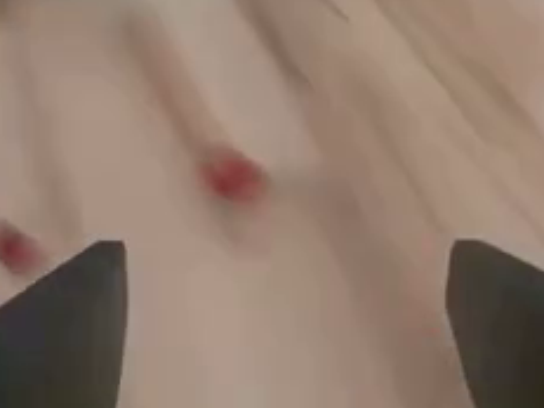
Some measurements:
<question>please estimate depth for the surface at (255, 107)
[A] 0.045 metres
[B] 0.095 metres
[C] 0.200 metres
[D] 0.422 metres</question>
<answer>D</answer>
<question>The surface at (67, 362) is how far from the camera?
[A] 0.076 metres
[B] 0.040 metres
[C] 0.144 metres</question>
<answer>A</answer>
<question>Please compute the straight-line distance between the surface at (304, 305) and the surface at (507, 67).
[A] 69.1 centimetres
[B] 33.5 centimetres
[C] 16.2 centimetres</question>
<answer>C</answer>
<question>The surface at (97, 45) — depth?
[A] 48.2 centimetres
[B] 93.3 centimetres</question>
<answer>A</answer>
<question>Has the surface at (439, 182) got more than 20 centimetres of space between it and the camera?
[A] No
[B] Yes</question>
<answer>B</answer>
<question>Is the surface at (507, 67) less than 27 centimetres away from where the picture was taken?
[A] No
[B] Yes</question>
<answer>A</answer>
